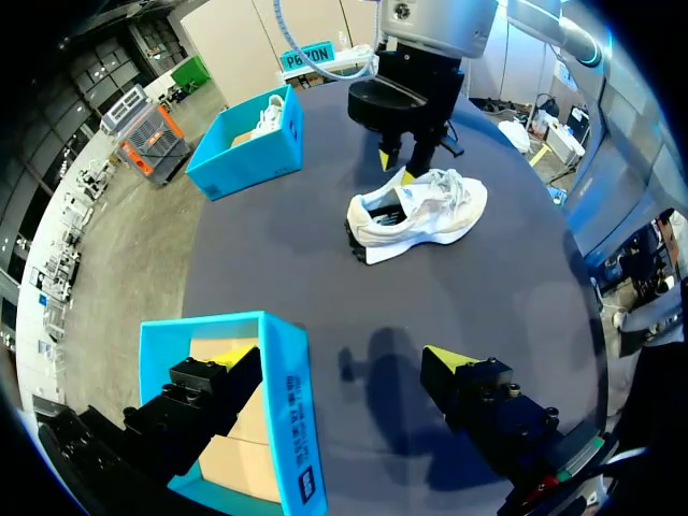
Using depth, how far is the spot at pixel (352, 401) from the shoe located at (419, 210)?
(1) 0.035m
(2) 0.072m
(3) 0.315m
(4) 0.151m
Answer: 3
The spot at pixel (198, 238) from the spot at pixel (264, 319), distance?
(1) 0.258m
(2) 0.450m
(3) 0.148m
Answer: 2
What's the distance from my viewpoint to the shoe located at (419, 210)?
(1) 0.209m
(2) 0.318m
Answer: 2
